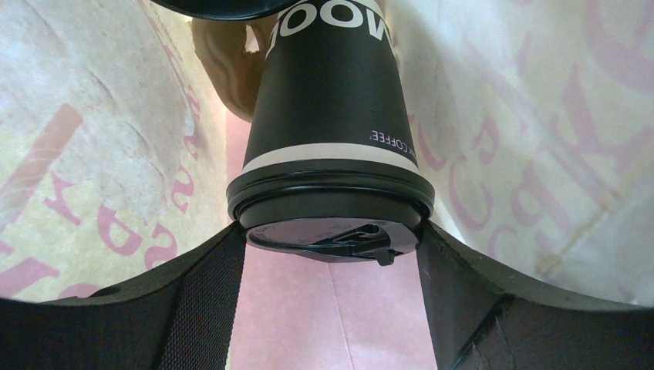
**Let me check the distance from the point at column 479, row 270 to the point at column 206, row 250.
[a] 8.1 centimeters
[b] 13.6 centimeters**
a

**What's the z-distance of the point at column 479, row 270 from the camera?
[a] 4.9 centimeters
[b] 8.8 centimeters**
b

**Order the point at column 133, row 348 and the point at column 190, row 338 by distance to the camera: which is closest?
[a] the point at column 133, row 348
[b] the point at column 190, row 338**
a

